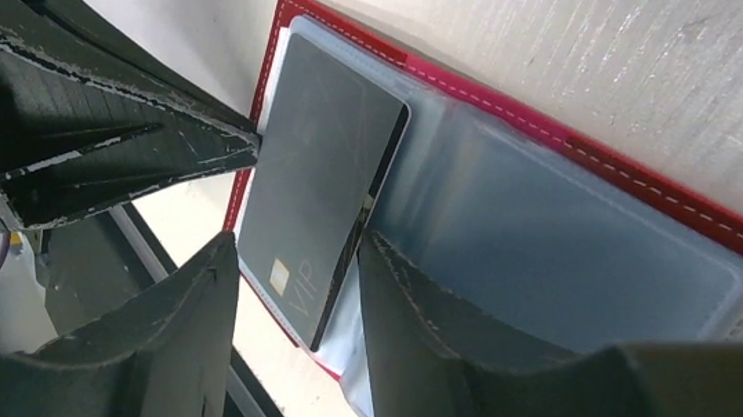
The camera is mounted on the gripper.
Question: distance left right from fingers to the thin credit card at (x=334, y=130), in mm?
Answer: Right by 10 mm

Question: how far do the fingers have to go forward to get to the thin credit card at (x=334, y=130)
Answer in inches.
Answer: 1.0 in

